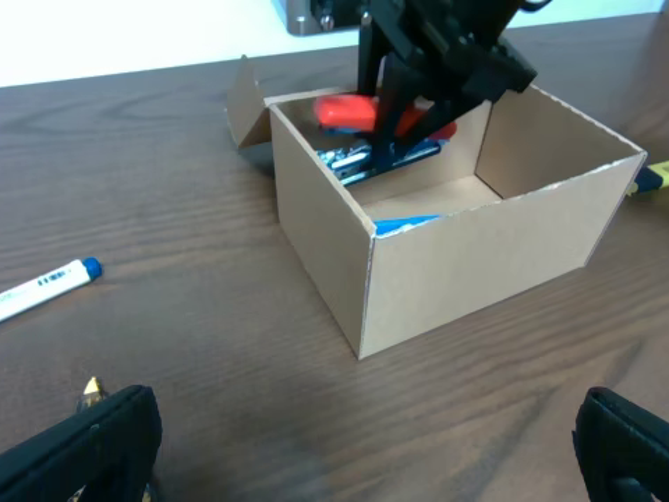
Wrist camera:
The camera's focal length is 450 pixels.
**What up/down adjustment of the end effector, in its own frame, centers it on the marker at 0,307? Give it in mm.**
down 74

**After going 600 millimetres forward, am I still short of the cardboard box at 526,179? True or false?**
False.

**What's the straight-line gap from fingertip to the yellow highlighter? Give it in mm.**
432

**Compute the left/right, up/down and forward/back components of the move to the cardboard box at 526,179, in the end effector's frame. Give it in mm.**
right 128 / down 33 / forward 276

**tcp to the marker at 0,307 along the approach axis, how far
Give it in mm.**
152

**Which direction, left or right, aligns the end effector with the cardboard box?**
right

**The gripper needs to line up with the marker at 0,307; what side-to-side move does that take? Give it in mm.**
left 215

